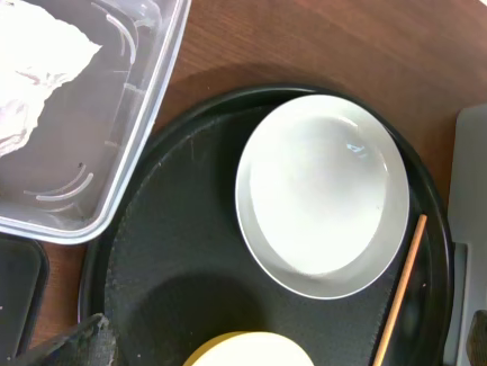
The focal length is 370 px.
1. The round black tray at (179, 287): left or right of the hand?
Left.
2. In this image, how far are the gripper's fingertips from the white napkin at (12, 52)? A rough figure will do.
0.25 metres.
3. How far is it, along the gripper's heading, from the fingertips to the round black tray at (179, 287)? A rough figure will do.
0.16 metres.
